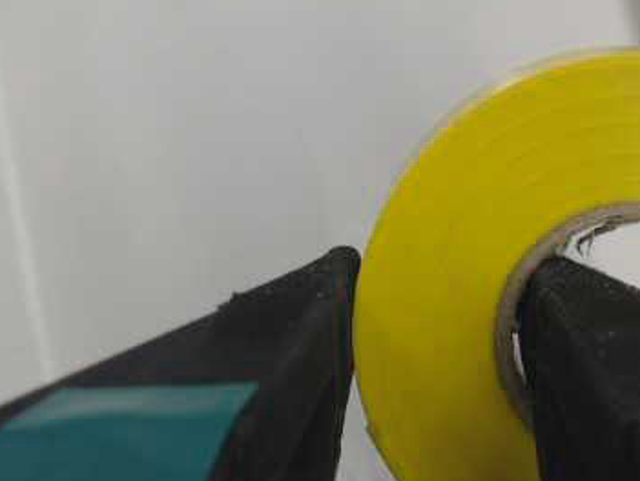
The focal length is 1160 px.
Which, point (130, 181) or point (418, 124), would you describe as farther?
point (130, 181)

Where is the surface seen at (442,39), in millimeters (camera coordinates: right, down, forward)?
(27, -44, 254)

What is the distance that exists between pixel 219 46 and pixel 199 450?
19.2cm

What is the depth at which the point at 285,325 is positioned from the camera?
130 millimetres

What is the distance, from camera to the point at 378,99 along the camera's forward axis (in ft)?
0.850

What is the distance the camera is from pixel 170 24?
282 millimetres

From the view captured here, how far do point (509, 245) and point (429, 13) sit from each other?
4.95 inches

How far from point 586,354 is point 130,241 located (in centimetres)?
18.7

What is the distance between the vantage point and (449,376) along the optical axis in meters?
0.144

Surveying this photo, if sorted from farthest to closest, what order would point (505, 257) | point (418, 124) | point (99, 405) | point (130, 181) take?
1. point (130, 181)
2. point (418, 124)
3. point (505, 257)
4. point (99, 405)

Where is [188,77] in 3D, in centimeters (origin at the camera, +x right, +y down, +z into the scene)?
(-3.1, -3.9, 27.9)

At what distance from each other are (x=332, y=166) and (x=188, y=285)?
0.148ft

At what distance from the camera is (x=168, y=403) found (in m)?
0.104

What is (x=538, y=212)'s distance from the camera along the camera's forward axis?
139 mm

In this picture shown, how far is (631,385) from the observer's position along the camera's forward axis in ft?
0.334

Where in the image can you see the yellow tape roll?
(639, 281)

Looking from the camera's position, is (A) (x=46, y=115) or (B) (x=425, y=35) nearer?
(B) (x=425, y=35)

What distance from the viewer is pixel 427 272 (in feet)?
0.468
